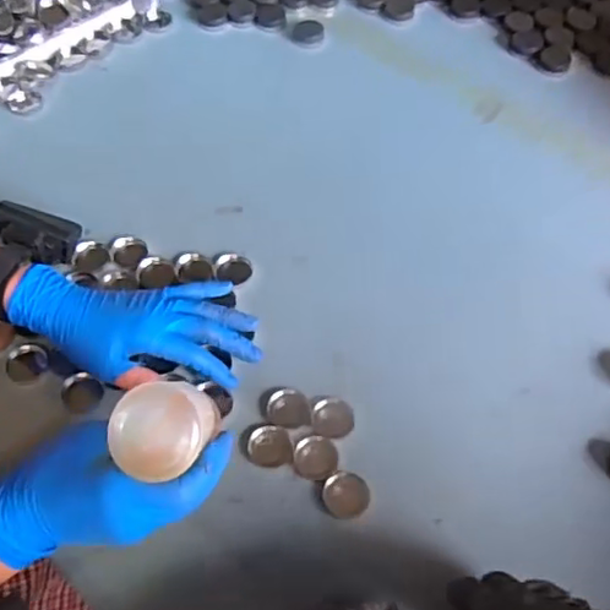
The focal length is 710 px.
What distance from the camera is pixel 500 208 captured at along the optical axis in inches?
26.87

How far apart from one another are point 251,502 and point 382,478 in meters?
0.099

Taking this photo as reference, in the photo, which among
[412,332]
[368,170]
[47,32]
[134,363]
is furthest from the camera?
[47,32]

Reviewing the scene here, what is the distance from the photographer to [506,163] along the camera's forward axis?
0.712 meters

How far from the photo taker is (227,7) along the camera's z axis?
83.2 centimetres

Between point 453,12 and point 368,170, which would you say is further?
point 453,12

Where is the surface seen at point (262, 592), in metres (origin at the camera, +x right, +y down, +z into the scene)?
(-0.030, 0.196, 0.478)

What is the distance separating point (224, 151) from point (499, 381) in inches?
13.58

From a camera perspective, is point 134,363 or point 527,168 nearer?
point 134,363

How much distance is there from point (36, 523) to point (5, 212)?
0.922 feet

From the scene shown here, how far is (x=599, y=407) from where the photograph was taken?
57.7 centimetres

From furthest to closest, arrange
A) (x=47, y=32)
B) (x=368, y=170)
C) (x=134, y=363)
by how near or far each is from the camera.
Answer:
(x=47, y=32)
(x=368, y=170)
(x=134, y=363)

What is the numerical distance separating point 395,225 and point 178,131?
245 millimetres

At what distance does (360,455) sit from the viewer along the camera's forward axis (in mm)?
541

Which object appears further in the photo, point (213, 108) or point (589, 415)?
point (213, 108)

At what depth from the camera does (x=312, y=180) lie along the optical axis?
2.266 ft

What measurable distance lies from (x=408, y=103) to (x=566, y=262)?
0.778 ft

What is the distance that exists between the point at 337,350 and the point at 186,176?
0.238m

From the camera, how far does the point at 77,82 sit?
0.769 metres

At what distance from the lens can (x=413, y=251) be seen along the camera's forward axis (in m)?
0.655

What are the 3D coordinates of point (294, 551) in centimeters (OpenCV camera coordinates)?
(-0.9, 17.5, 49.8)

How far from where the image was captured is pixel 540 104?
2.469 ft

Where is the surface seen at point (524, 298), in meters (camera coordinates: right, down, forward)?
(0.189, -0.005, 0.632)
